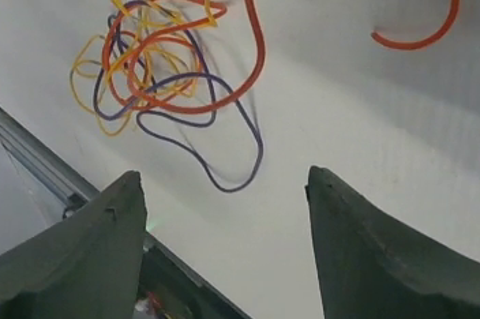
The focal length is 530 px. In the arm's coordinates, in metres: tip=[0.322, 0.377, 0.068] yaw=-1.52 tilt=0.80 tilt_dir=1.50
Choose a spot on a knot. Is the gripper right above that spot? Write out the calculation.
Knot: pixel (152, 59)
Going straight down, the gripper lands at: (345, 84)
Error right in the picture ≈ -0.107 m
Error up in the picture ≈ -0.051 m (measured parallel to the ground, though from here the point appears above the landing spot)
Picture right, in the arm's axes = (cos(yaw), sin(yaw)) = (cos(-1.52), sin(-1.52)) = (0.051, -0.999)
Picture up, in the arm's axes = (-sin(yaw), cos(yaw)) = (0.999, 0.051)
Move = error right · picture right + error up · picture up = -0.107 · (0.051, -0.999) + (-0.051) · (0.999, 0.051) = (-0.056, 0.104) m
Target = tip + move = (0.322, 0.377) + (-0.056, 0.104) = (0.266, 0.481) m
Distance to move = √((-0.056)² + 0.104²) = 0.118 m
Lined up (within 0.02 m)? 0.118 ≥ 0.02, so no
